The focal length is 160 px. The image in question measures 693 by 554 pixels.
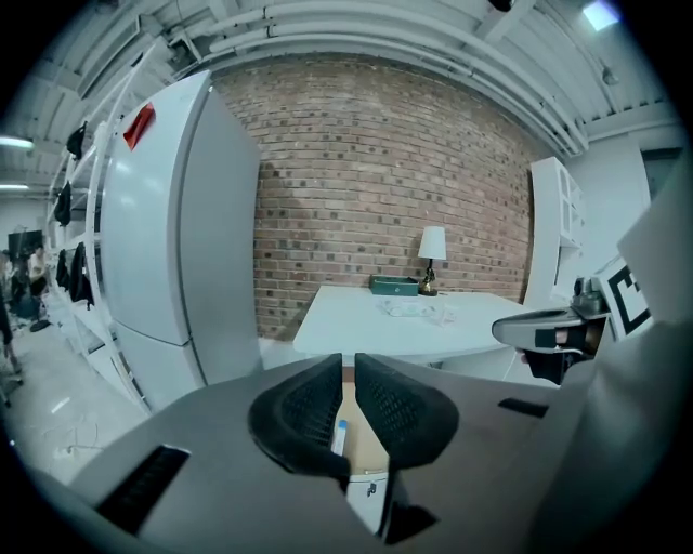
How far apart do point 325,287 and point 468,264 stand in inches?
40.59

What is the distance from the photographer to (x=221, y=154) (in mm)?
449

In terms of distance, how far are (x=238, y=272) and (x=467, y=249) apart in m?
1.449

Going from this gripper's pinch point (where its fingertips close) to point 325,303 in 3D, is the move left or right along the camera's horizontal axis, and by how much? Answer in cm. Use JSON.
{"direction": "left", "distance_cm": 9.9}

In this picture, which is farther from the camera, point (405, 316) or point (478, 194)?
point (478, 194)

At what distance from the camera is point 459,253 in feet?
3.345

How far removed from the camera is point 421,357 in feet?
1.336

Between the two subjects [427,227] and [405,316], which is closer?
[405,316]

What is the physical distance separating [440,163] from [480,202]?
0.426m

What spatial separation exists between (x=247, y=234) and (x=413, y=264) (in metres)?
1.000

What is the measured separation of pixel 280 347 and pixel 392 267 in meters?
0.940

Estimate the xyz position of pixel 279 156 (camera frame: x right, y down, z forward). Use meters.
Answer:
(-0.413, -0.741, 0.840)

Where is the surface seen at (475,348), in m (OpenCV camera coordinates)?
(0.398, 0.226, 0.402)

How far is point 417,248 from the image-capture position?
0.995 metres

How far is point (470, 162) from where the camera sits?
0.907 m

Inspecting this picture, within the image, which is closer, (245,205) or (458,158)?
(245,205)

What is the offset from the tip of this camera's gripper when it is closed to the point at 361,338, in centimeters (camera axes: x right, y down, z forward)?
(3.2, 11.9, 32.2)

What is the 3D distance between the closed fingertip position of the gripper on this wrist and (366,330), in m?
0.387

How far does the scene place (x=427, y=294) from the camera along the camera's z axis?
0.913 metres

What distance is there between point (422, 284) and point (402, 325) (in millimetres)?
529

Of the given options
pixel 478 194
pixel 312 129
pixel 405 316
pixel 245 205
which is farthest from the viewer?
pixel 478 194

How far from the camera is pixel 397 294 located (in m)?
0.865

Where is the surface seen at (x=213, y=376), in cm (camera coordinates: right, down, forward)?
(-54.3, 41.1, 49.7)

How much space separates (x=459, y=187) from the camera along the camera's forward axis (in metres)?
0.939

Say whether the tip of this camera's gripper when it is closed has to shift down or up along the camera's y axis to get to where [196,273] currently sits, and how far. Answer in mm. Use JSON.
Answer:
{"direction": "up", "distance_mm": 62}

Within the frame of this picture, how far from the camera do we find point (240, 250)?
2.428ft

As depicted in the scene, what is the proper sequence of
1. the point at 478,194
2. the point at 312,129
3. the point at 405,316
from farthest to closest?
the point at 478,194 → the point at 312,129 → the point at 405,316
